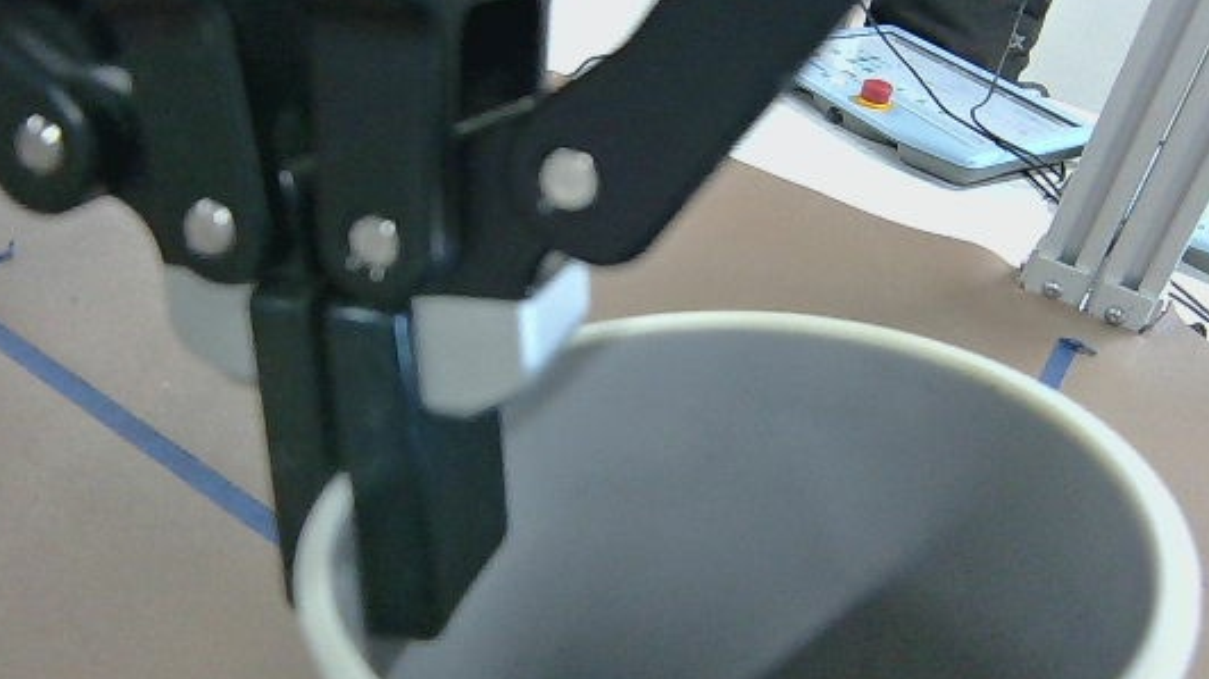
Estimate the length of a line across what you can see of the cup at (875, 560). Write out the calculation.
Actual size ≈ 8.7 cm
Opposite edges: (298, 560), (1196, 560)
Apparent size = 1196 − 298 = 898 px
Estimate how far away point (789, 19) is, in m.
0.083
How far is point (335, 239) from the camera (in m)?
0.106
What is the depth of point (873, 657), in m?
0.146
